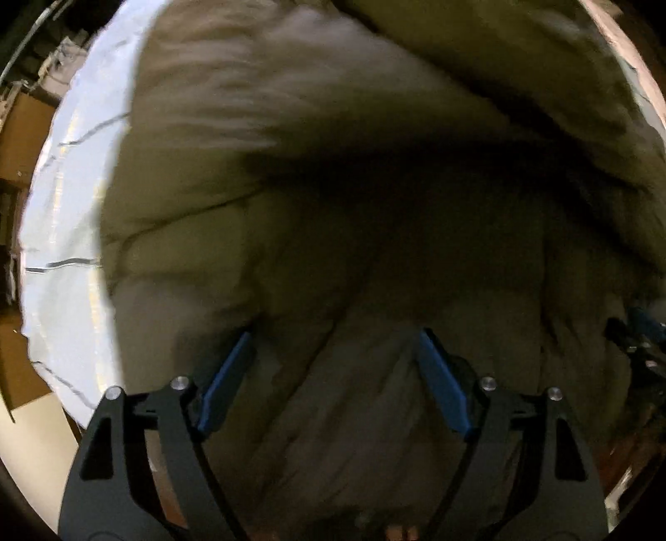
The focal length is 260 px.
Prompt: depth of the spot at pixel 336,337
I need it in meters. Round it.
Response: 0.11 metres

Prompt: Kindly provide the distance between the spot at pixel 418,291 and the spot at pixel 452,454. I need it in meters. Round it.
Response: 0.09 metres

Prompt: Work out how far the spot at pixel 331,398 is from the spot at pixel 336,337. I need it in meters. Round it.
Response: 0.03 metres

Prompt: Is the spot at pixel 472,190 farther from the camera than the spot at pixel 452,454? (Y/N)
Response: Y

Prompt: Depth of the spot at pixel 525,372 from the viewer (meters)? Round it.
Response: 0.10 metres

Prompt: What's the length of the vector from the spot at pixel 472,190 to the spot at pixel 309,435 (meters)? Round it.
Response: 0.15 metres

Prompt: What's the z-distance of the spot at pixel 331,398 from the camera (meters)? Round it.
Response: 0.10 metres

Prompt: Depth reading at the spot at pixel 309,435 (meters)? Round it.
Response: 0.10 metres

